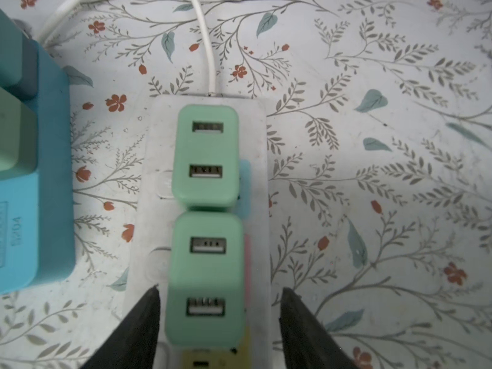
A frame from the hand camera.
Suppose the white strip at (257, 128) and the green plug at (204, 273) traded spots. Would the white strip at (257, 128) then be nearer the camera than the green plug at (204, 273)?
yes
To make 'the green plug at (204, 273) is ___ the camera than the white strip at (257, 128)' false, which would you put in the blank, farther from or closer to?
farther from
